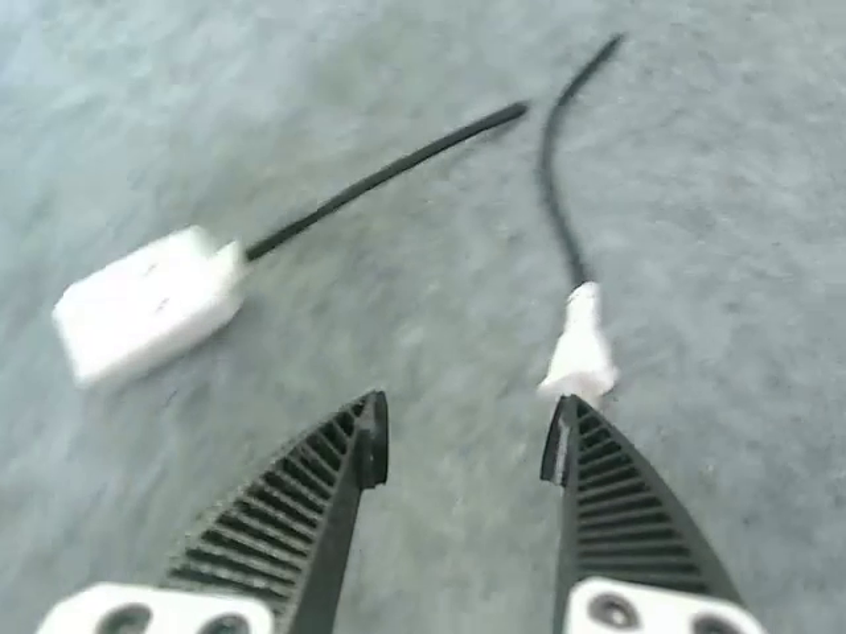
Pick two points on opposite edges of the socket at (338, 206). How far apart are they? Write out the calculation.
Real size ≈ 19.7 cm
Edges: (65, 351), (526, 107)
Size in pixels = √((526 − 65)² + (351 − 107)²) = 522 px
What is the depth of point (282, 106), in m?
0.256
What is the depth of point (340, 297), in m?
0.220
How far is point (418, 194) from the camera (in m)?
0.239
